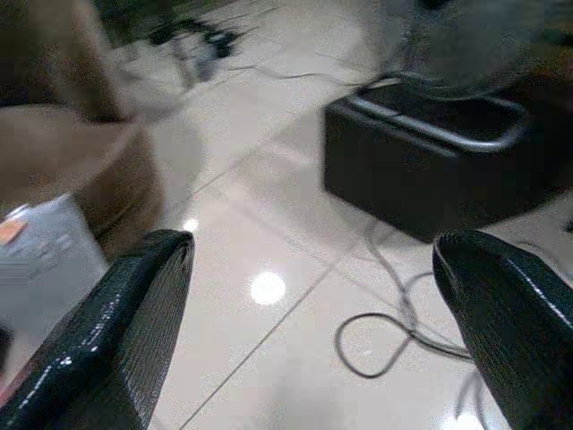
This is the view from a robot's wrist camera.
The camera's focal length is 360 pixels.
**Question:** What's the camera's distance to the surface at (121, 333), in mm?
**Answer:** 60 mm.

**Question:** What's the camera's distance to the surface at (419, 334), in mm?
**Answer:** 858 mm.

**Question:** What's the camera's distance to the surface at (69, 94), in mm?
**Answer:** 903 mm.

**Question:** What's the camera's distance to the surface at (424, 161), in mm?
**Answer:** 857 mm.

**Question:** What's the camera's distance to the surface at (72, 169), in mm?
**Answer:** 827 mm.

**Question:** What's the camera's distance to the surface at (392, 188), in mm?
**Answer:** 979 mm.

